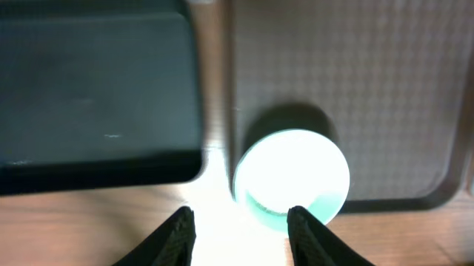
1. How much lateral travel brings the tool tip in line with the black tray at (101, 129)?
0.158m left
2. How far does the hand have to reach forward to get level with the black tray at (101, 129)?
~0.178m
